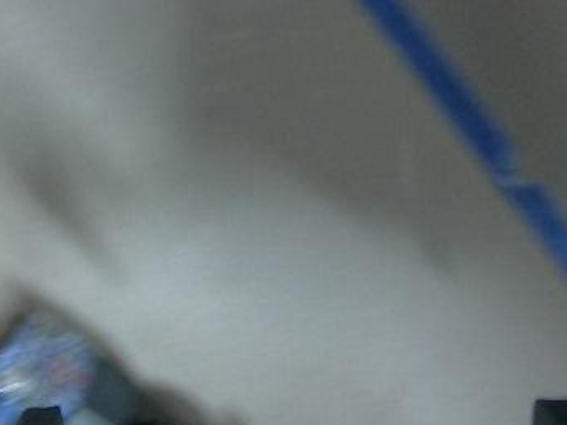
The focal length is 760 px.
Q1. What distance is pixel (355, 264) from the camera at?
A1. Its depth is about 23 cm.

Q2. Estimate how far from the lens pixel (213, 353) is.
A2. Roughly 23 cm.

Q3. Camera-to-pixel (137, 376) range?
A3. About 23 cm from the camera.

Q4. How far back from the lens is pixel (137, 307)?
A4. It's 23 cm away.

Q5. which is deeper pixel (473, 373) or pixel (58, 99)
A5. Pixel (473, 373) is more distant.

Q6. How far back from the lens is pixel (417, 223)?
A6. 23 cm from the camera.

